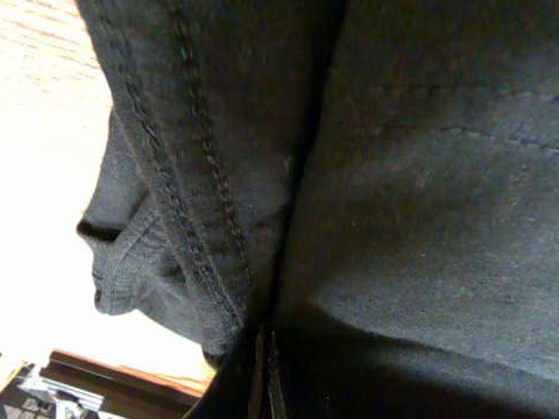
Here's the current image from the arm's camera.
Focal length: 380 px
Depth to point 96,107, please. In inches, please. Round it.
Somewhere near 4in.
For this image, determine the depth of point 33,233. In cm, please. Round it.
It's about 16cm away.
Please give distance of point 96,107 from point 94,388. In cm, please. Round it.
It's about 24cm.
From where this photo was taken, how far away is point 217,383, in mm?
Its depth is about 64mm.
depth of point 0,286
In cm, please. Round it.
It's 22cm away.
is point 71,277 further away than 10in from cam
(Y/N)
N
